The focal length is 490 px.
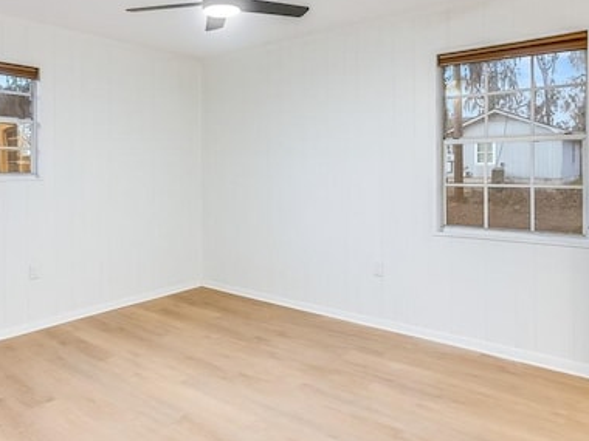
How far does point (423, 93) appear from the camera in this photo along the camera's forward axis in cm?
387

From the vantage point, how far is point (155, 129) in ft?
15.9

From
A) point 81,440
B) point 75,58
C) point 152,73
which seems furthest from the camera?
point 152,73

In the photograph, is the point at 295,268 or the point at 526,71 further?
the point at 295,268

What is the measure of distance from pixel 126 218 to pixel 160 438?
2.66 m

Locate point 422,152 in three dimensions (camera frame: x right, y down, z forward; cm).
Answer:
(99, -55, 393)

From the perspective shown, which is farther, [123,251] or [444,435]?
[123,251]

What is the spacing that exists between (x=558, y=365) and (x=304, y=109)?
2.79m

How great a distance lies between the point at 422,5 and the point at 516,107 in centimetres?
102

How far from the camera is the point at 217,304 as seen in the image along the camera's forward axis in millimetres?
4807

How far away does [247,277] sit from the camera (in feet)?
16.9

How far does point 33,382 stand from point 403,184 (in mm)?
3022

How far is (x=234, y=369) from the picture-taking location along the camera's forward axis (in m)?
3.31

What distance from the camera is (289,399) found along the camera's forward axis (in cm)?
291

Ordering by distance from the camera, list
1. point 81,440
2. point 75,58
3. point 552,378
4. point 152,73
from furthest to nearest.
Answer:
1. point 152,73
2. point 75,58
3. point 552,378
4. point 81,440

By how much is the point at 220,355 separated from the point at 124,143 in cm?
229

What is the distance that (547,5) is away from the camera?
11.0ft

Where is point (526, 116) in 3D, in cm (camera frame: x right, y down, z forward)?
(161, -74, 358)

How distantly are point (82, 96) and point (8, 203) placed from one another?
1.14 m

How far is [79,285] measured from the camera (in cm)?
428

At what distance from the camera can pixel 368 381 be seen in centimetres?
320

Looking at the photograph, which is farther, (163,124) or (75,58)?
(163,124)

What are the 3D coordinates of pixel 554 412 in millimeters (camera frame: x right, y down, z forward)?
(1379, 1022, 2888)
